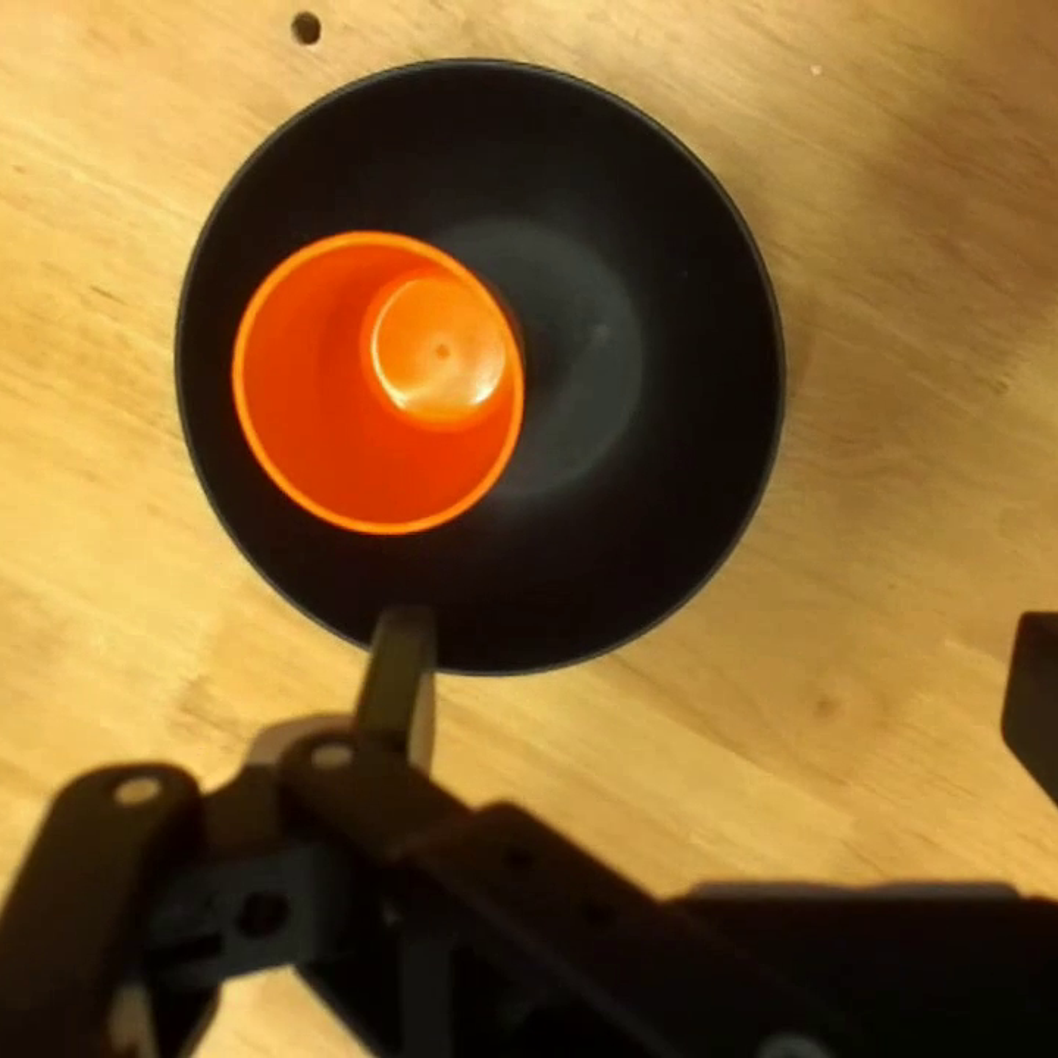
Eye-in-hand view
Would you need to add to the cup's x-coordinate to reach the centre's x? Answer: Yes
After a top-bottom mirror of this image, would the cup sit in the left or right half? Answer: Left
